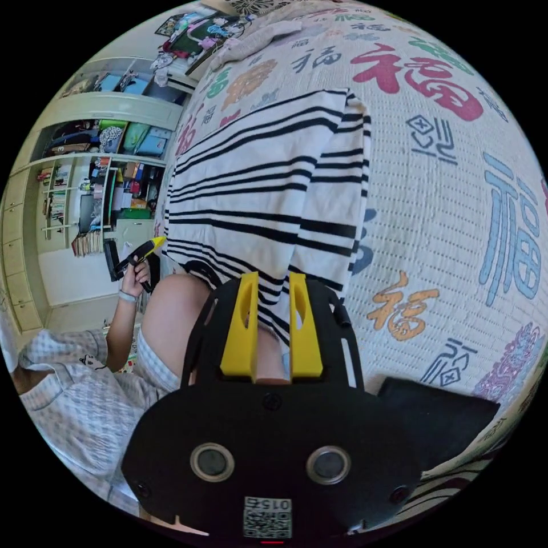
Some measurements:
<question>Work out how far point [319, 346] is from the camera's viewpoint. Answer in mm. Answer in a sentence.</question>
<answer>The camera is separated from point [319, 346] by 67 millimetres.</answer>
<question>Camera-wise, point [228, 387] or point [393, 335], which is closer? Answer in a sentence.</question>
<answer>Looking at point [228, 387] and point [393, 335], the camera sits closer to point [228, 387].</answer>
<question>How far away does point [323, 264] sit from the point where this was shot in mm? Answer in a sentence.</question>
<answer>Looking through the camera, point [323, 264] is about 164 millimetres away.</answer>
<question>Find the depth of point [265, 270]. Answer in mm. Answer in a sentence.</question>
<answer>The estimated depth of point [265, 270] from the camera is 214 millimetres.</answer>
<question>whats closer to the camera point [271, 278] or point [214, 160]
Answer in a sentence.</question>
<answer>When point [271, 278] and point [214, 160] are compared by distance to the camera, the closer is point [271, 278].</answer>
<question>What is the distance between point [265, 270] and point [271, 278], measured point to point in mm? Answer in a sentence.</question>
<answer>Point [265, 270] and point [271, 278] are 15 millimetres apart.</answer>
